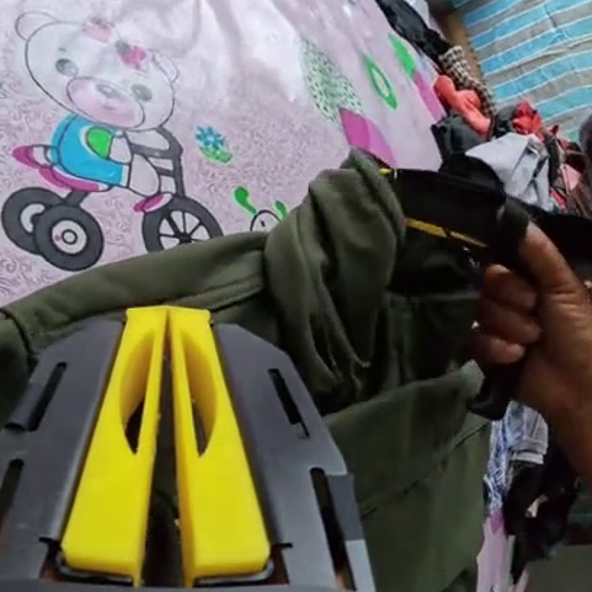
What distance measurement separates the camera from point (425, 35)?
38.24 inches

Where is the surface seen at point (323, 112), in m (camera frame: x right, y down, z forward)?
(0.036, -0.178, 0.390)

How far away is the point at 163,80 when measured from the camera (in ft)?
0.76

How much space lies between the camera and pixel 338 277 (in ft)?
0.73

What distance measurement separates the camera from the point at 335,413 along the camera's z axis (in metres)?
0.23

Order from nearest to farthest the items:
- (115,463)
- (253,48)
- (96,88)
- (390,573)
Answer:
1. (115,463)
2. (96,88)
3. (390,573)
4. (253,48)

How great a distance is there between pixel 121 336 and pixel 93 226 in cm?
9.8

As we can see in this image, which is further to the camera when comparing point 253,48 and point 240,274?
point 253,48

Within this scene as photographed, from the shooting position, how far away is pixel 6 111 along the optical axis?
147 millimetres

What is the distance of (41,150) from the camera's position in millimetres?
158

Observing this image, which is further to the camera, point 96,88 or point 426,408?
point 426,408

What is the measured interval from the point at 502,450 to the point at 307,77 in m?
0.58

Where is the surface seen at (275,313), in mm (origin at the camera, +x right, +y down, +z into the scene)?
(-11, 9, 224)

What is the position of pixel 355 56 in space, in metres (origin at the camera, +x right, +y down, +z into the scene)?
(0.104, -0.330, 0.533)

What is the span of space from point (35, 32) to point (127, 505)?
0.24 m

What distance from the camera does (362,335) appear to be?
231 millimetres

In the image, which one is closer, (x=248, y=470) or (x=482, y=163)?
(x=248, y=470)

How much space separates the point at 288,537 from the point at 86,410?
0.05 metres

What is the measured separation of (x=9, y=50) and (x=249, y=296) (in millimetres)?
187

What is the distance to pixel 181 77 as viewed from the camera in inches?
9.67

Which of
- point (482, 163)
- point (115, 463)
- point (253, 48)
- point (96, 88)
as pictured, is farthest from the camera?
point (482, 163)

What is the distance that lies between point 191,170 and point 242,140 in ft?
0.20

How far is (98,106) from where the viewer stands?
189 mm
